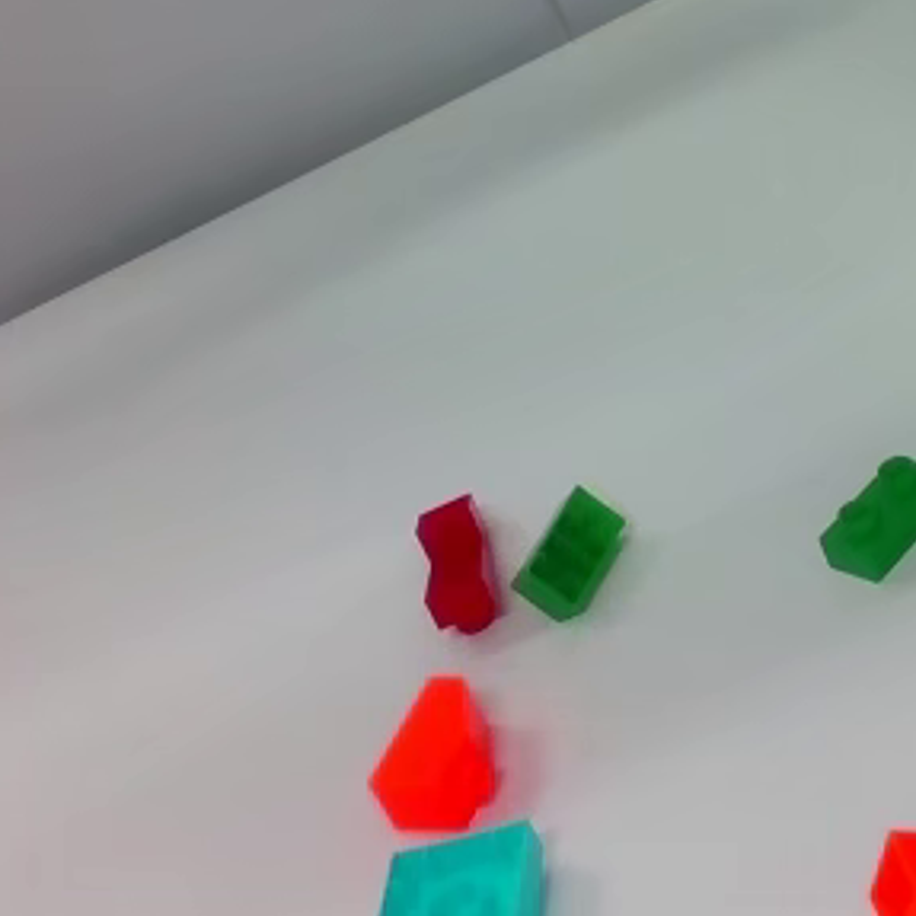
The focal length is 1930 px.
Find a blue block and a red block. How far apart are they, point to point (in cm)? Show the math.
Blue block: at (464, 895), depth ~ 39.6 cm
Red block: at (438, 770), depth ~ 42.7 cm
Difference across the image ~ 1.9 cm
Depth difference = 42.7 - 39.6 = 3.1 cm
Distance = sqrt(difference across the image**2 + depth difference**2) = sqrt(1.9**2 + 3.1**2) = 3.6 cm
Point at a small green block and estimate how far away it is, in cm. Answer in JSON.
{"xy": [885, 521], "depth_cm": 45.0}
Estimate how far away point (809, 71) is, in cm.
69.2
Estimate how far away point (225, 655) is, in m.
0.521
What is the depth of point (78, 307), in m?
0.749
